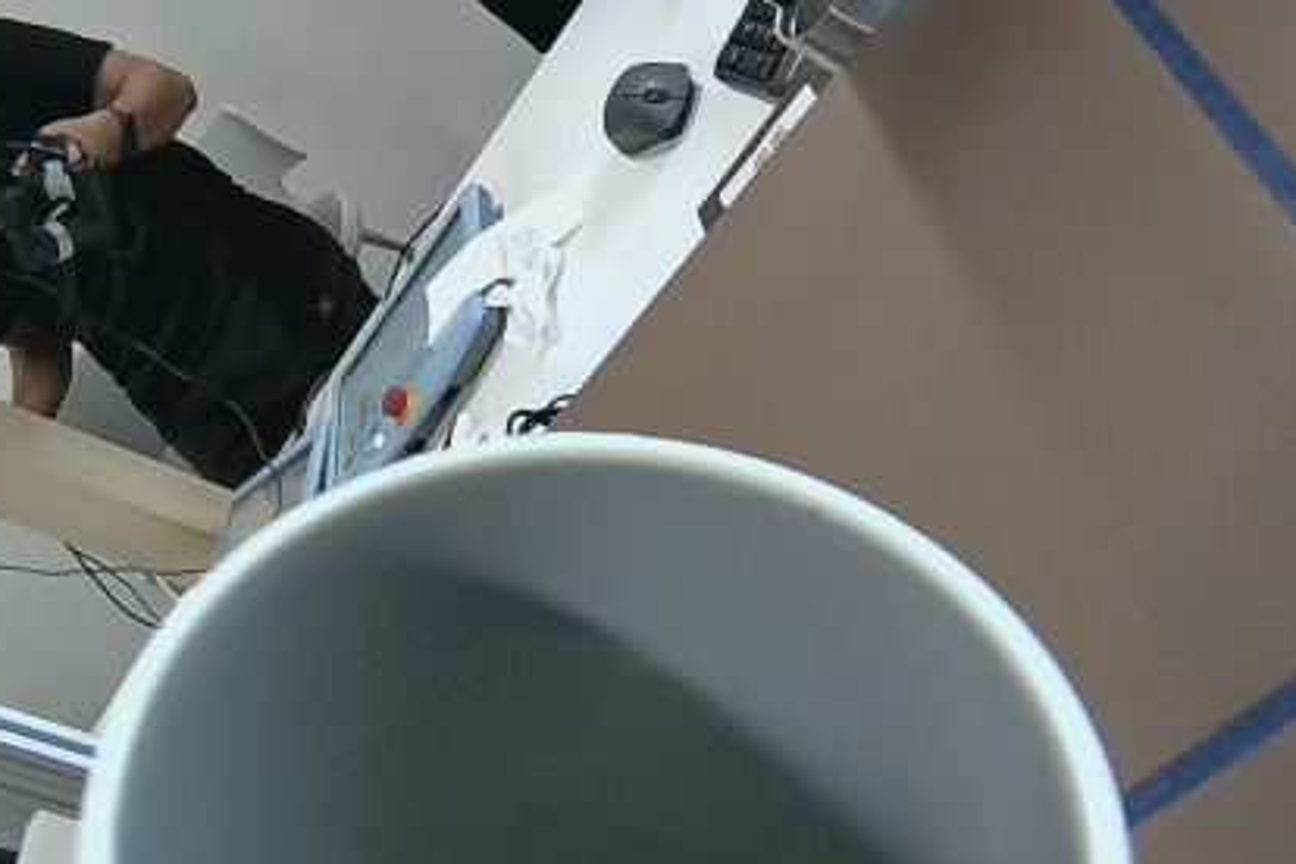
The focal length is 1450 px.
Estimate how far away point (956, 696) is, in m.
0.12
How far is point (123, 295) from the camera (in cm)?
192.4
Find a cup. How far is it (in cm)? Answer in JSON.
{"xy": [552, 721], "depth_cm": 14.6}
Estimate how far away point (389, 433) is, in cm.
130.6
